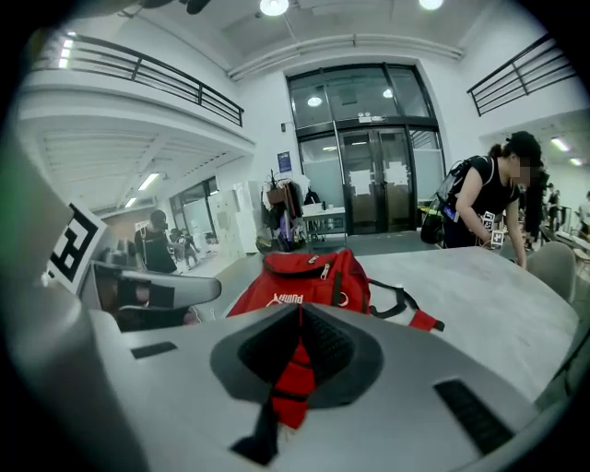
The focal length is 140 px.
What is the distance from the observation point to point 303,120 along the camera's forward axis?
277.8cm

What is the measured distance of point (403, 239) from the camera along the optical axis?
97.50 inches

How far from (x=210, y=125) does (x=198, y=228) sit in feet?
12.00

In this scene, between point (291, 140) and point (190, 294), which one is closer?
point (190, 294)

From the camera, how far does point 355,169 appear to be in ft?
9.29

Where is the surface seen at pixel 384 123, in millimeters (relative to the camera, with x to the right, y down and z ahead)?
(1855, -2446, 2302)

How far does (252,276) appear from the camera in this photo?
6.938 feet

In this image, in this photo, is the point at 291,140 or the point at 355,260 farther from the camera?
the point at 291,140

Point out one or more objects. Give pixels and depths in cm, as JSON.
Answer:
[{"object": "backpack", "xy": [308, 281], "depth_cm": 33.2}]

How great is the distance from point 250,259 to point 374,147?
146.34 inches

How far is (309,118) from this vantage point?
273.4 cm

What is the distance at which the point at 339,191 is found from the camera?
3.07 meters

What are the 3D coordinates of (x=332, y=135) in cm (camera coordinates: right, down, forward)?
(72.0, -226.2, 275.4)

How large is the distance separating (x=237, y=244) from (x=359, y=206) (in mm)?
3037

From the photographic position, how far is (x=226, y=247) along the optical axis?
335.4 centimetres

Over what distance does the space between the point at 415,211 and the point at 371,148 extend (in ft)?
5.71

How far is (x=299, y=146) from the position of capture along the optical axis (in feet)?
9.80
